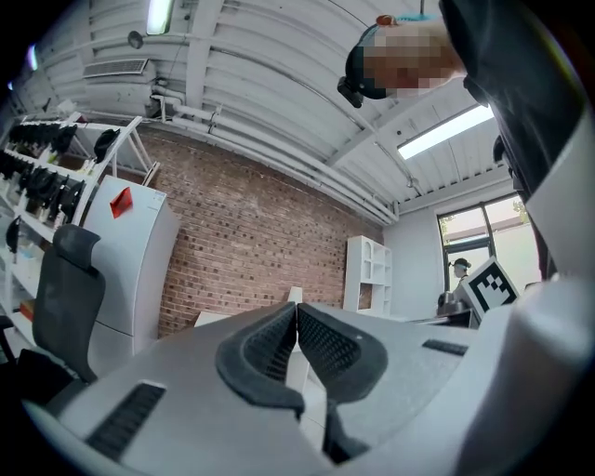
Tell me how much more distant point (276,176) is than point (212,318). In feet, please.
around 2.6 feet
